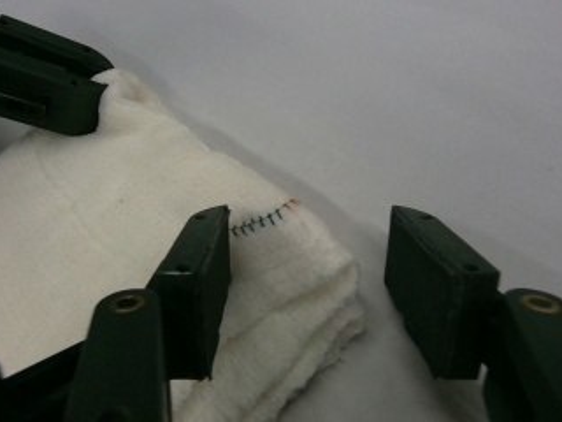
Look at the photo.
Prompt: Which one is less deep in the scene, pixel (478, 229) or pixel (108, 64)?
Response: It looks like pixel (478, 229) is nearer.

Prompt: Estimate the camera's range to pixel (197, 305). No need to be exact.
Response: Depth: 7 cm.

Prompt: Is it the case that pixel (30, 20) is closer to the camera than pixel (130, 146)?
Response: no

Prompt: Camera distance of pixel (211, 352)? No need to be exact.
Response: About 7 cm.

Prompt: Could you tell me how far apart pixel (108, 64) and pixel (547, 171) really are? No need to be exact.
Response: Looks like 16 cm.

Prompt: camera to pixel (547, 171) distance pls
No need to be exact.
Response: About 11 cm.

